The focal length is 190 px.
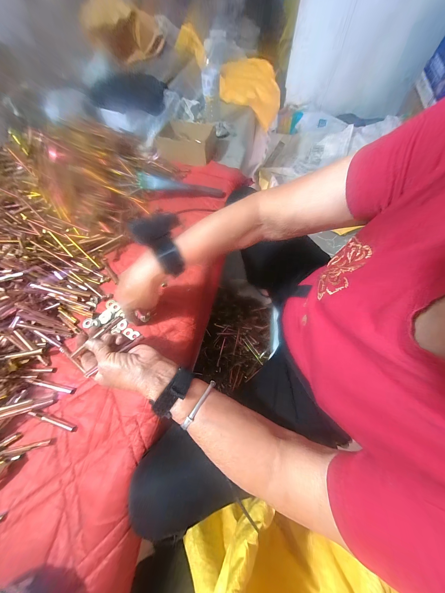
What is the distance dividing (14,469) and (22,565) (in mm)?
114

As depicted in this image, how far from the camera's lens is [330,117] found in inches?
49.83

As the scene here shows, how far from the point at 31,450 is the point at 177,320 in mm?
305

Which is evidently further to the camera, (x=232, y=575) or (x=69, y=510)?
(x=69, y=510)

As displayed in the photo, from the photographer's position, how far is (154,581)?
0.401 metres

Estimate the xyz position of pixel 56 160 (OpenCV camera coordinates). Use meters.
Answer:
(-0.471, -0.385, 0.542)

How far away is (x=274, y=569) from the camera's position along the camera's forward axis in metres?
0.389

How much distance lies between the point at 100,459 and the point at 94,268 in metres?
0.383

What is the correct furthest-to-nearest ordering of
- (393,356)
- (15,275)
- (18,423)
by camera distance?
1. (15,275)
2. (18,423)
3. (393,356)

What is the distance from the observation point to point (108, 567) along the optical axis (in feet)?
0.815

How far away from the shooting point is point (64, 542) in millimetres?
256

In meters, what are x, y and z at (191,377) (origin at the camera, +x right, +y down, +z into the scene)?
(-0.045, 0.119, 0.280)

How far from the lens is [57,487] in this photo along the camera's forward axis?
287 millimetres

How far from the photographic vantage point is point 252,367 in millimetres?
667

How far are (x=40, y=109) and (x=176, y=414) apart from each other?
1302mm

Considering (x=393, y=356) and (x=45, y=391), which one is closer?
(x=393, y=356)

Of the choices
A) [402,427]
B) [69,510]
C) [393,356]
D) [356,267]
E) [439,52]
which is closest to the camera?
[402,427]

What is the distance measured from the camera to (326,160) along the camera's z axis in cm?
131.2

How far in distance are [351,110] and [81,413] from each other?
2.101m

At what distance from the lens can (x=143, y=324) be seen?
0.403 meters

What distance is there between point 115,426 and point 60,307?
280 millimetres

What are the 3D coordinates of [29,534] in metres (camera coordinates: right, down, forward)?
(-0.265, 0.328, 0.262)

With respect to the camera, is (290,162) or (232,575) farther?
(290,162)
